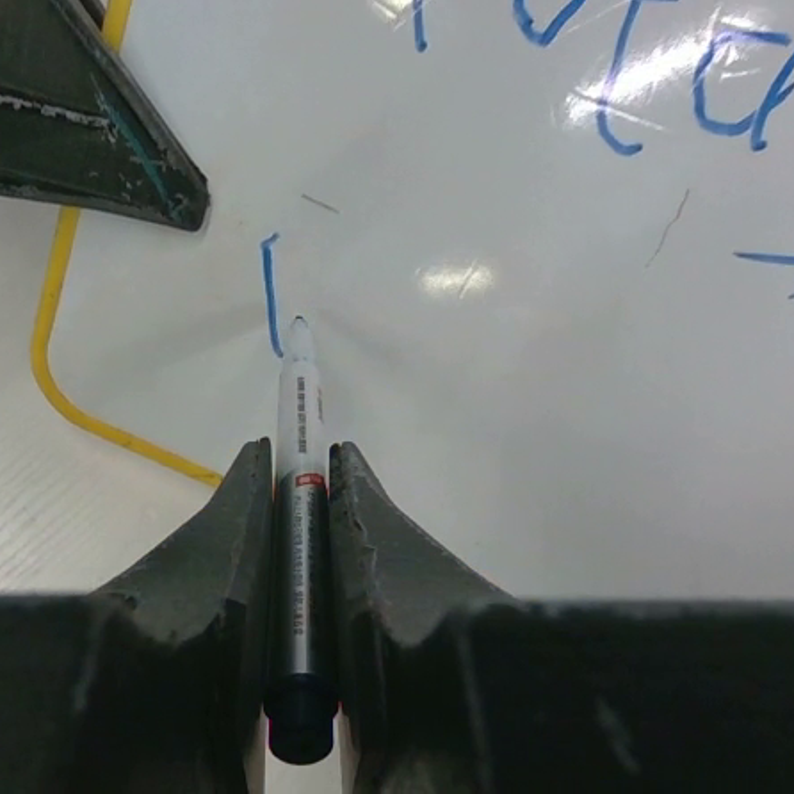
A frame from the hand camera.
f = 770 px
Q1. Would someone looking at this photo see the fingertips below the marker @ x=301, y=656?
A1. no

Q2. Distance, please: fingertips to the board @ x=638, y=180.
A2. 114 millimeters

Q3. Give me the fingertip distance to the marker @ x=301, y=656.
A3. 57 millimeters

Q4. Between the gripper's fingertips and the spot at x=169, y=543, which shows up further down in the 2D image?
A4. the spot at x=169, y=543

